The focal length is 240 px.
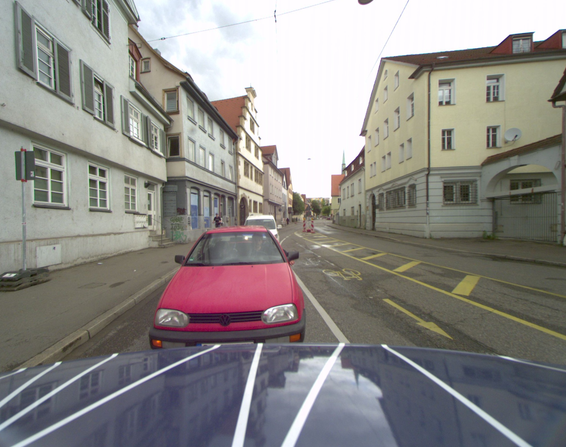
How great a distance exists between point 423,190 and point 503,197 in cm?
385

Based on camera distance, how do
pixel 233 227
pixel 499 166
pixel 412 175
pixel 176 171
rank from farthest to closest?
pixel 233 227 → pixel 412 175 → pixel 499 166 → pixel 176 171

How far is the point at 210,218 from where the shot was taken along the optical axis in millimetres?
17451

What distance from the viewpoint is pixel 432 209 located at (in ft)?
54.2

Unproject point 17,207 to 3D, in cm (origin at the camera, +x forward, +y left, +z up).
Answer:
(516, 633, 38)

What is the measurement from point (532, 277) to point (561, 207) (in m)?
7.67

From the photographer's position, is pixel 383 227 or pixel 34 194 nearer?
pixel 34 194

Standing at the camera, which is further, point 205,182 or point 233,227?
point 233,227

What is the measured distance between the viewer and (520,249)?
12165mm

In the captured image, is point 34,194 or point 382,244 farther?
point 382,244

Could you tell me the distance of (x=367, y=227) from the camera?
92.2ft

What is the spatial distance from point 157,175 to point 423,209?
54.3ft

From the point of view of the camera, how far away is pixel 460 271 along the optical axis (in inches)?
302

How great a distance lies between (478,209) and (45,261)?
21330 mm

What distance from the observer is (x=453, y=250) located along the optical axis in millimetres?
12700

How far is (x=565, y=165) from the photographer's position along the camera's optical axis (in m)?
11.8

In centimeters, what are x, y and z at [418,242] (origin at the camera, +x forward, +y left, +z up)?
(1588, -825, -116)

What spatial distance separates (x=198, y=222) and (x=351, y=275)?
11505mm

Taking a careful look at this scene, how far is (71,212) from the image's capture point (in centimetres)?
676

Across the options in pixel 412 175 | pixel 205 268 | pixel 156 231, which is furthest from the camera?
pixel 412 175

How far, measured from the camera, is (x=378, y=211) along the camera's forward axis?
24.8 metres

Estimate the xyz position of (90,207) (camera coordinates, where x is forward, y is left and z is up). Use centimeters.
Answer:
(769, 663, 55)

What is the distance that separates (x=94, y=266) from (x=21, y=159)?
400 cm
